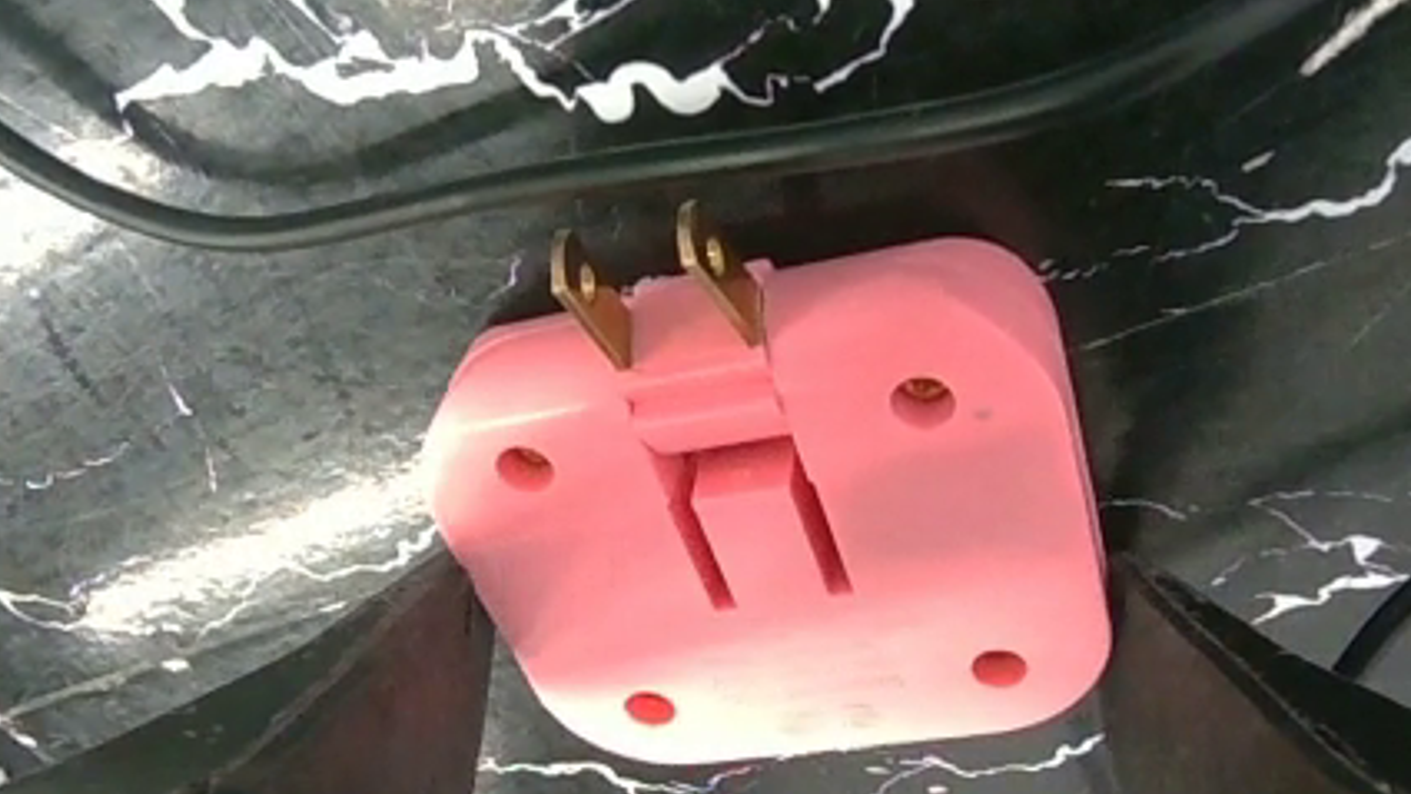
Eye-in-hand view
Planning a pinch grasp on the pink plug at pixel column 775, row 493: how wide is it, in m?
0.065
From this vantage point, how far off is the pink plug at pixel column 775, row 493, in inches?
5.0
